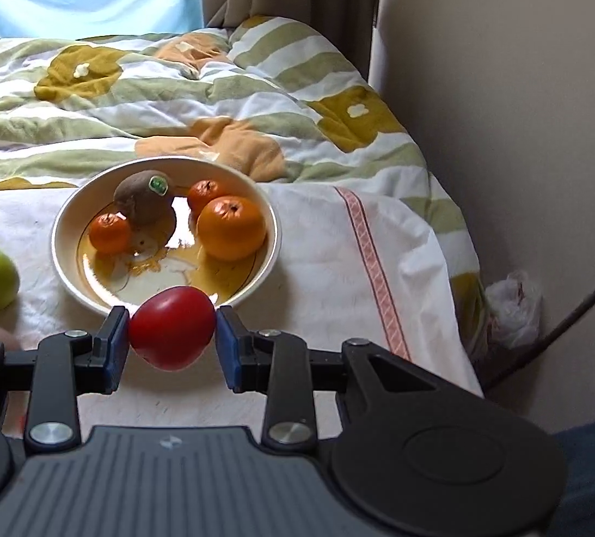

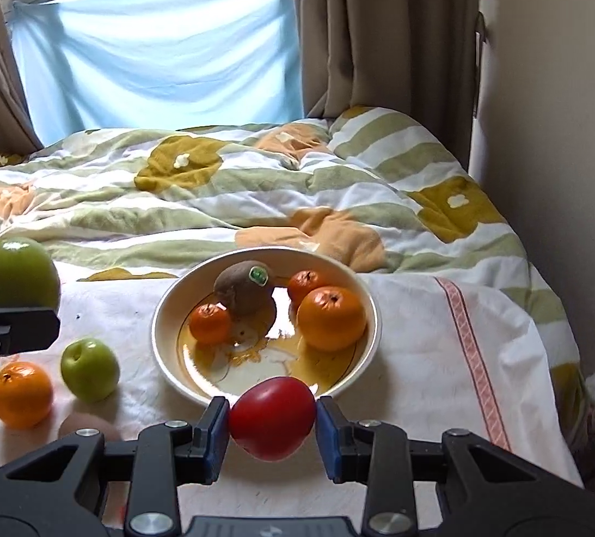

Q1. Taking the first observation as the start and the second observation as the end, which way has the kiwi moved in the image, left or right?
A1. right

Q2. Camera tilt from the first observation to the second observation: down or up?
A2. up

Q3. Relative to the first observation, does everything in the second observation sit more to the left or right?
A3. right

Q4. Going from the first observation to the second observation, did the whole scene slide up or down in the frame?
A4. down

